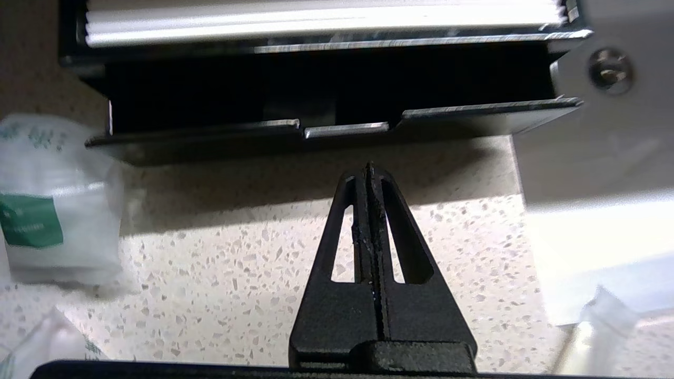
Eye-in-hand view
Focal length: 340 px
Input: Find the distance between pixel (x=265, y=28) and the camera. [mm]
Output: 143 mm
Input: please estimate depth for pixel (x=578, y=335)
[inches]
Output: 7.4 in
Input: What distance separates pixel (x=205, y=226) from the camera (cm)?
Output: 19.1 cm
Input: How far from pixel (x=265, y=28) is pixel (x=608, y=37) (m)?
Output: 0.468 m
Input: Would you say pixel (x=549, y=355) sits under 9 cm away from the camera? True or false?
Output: false
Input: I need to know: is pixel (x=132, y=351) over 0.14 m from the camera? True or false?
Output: true
